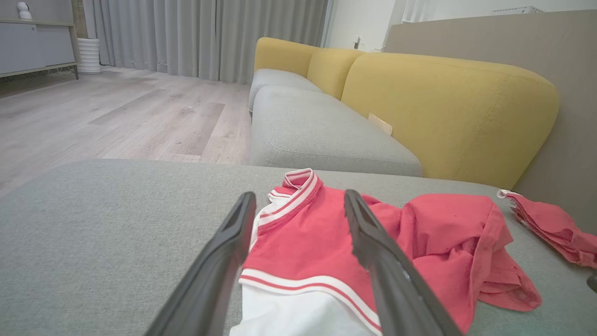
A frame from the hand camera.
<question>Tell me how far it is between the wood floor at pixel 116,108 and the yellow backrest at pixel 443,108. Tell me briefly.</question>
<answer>Roughly 206 cm in a straight line.</answer>
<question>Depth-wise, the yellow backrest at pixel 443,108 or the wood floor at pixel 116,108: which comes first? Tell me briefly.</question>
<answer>the yellow backrest</answer>
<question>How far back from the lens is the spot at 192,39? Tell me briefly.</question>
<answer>Somewhere near 311 cm.</answer>
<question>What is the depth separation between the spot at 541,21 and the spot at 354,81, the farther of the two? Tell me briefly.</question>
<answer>73 cm, approximately.</answer>
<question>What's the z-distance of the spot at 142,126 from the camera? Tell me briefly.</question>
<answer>Somewhere near 144 cm.</answer>
